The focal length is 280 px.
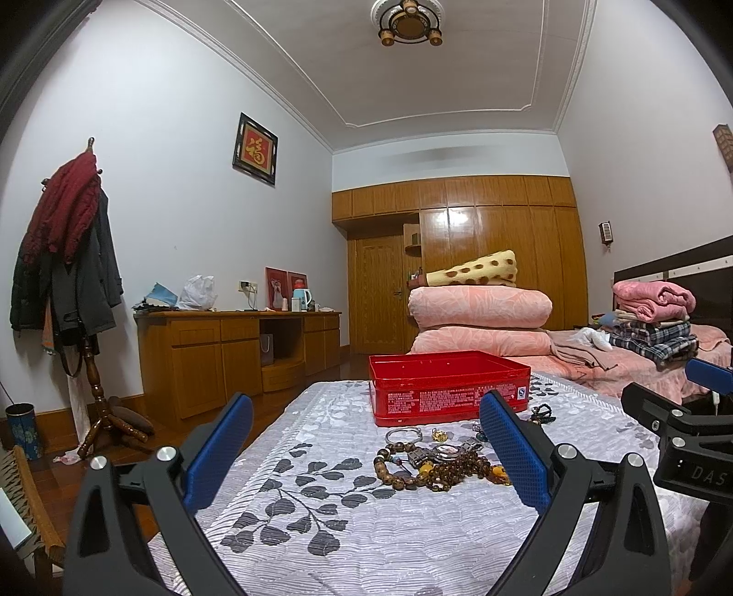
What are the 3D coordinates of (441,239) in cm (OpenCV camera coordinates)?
(98.5, -96.5, 353.3)

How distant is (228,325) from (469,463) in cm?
173.2

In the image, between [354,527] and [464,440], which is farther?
[464,440]

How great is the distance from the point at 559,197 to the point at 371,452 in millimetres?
4143

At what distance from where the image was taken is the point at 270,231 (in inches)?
107.73

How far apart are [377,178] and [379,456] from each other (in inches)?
165.10

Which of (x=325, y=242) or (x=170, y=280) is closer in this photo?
(x=170, y=280)

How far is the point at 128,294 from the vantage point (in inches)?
50.89

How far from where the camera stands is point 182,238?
1.701 m

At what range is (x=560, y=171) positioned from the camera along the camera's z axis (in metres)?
2.958

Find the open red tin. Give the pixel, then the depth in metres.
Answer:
(447, 388), 0.365 metres

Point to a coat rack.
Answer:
(93,374)

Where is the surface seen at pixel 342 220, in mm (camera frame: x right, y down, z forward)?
(-352, -1365, 4038)

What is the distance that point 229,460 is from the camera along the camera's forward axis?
0.259 ft

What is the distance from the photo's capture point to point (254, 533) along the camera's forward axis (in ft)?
0.463

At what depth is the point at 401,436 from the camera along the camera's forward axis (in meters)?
0.329

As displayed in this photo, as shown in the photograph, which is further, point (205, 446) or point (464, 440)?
point (464, 440)

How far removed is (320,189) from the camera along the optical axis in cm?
371.8

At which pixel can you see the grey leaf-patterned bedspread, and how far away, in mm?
(367, 527), 160 mm

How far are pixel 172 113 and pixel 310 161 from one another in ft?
7.418
